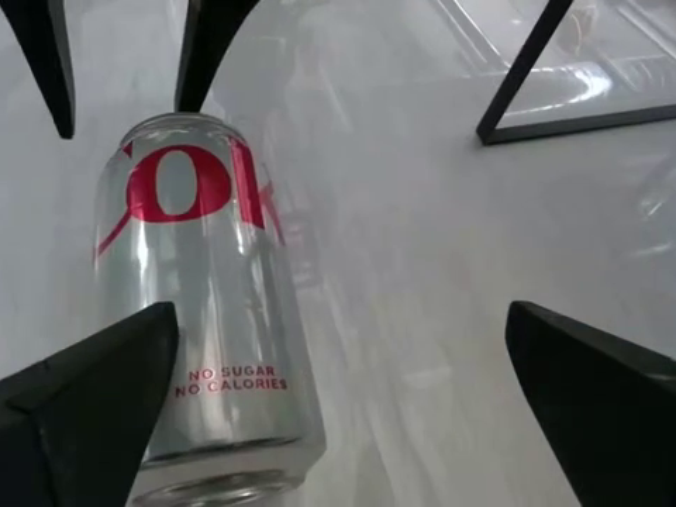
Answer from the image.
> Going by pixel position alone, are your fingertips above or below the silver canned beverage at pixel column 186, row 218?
Below
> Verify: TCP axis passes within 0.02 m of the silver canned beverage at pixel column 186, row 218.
No
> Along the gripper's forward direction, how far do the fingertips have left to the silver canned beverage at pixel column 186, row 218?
Around 0.019 m
